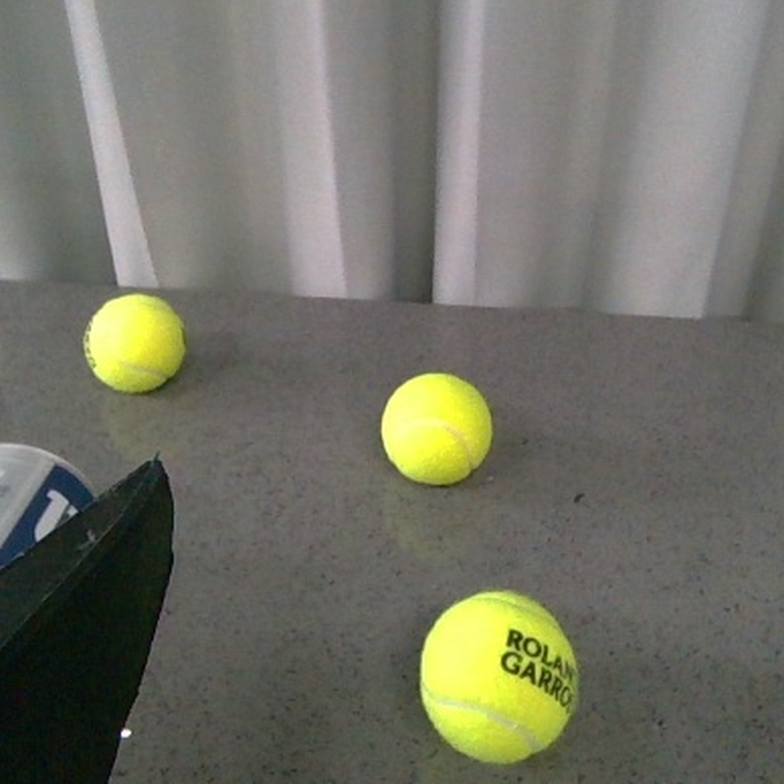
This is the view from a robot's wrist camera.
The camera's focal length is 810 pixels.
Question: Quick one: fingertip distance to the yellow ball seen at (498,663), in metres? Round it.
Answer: 0.26 metres

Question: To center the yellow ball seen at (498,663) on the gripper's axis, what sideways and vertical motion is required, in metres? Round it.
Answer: 0.02 metres right and 0.22 metres down

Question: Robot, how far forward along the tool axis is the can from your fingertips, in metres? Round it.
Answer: 0.16 metres

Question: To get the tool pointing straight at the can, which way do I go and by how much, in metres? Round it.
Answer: 0.17 metres left and 0.15 metres down

